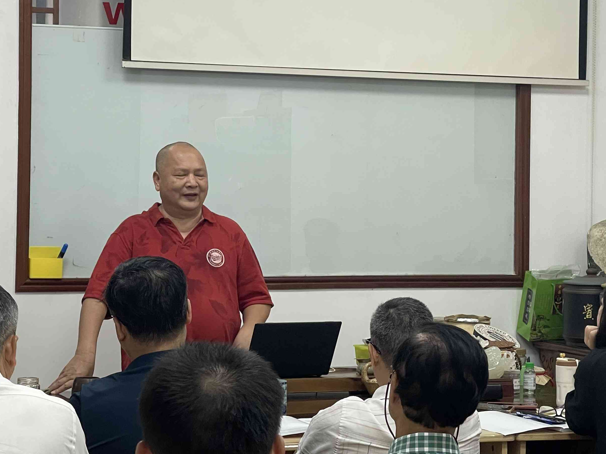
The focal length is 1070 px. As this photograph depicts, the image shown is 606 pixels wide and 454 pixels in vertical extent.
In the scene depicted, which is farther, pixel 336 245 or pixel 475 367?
pixel 336 245

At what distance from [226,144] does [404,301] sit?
201cm

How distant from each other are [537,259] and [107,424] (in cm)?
320

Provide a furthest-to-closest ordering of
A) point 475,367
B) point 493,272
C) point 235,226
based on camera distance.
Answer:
point 493,272 > point 235,226 > point 475,367

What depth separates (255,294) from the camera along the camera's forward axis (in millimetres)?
4244

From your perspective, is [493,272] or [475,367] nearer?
[475,367]

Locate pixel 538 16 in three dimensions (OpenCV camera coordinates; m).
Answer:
(1.13, -1.01, 5.09)

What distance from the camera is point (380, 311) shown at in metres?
2.97

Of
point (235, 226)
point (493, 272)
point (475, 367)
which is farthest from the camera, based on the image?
point (493, 272)

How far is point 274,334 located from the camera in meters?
3.84

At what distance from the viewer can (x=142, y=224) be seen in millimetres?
4190

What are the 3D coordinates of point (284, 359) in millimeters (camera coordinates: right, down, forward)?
(-69, 479, 3883)

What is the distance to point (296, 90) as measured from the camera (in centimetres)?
487

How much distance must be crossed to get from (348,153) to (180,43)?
932 millimetres

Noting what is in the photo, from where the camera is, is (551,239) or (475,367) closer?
(475,367)

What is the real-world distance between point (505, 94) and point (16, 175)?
2.32 meters

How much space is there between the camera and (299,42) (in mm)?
4797

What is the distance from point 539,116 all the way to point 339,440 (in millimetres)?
2828

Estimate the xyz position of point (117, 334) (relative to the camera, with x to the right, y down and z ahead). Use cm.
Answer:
(-46, 26, 264)

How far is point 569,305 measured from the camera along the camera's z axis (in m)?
4.77

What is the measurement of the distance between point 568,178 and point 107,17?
7.70 ft

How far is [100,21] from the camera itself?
466cm

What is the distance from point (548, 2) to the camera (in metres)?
5.10
